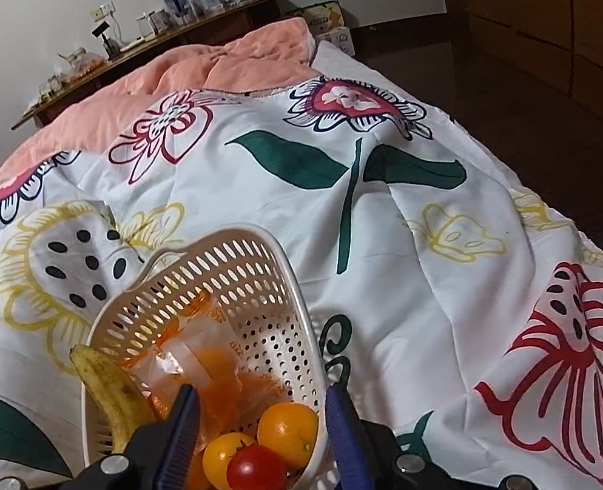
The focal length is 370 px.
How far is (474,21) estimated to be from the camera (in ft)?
5.542

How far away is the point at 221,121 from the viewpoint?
43.1 centimetres

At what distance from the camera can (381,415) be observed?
0.179 meters

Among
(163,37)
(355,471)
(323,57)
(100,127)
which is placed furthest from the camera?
(163,37)

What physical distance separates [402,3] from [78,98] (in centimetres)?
260.1

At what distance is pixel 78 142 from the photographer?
718mm

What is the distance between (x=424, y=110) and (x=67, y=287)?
0.583 metres

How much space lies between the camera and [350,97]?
50.1 centimetres

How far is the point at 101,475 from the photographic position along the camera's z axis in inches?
2.42

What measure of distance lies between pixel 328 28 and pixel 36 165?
260.7 centimetres

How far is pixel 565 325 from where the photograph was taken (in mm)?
175

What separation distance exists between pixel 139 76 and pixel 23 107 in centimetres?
210.2

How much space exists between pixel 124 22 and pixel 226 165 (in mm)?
2628

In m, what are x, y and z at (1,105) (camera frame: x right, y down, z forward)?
(-2.309, -1.234, 2.112)

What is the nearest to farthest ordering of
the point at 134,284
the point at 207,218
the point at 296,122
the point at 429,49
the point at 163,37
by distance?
1. the point at 134,284
2. the point at 207,218
3. the point at 296,122
4. the point at 163,37
5. the point at 429,49

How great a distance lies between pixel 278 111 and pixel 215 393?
17.54 inches

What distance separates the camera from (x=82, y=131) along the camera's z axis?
0.720 metres

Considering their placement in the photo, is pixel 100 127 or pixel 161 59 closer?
pixel 100 127

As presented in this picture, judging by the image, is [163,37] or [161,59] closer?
[161,59]

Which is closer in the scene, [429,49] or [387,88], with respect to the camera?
[387,88]

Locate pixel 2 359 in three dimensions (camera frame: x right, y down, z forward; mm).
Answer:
(-204, 72, 186)

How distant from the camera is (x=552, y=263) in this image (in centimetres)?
24.5

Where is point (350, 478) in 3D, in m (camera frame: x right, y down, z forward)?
(0.014, 0.056, 0.078)
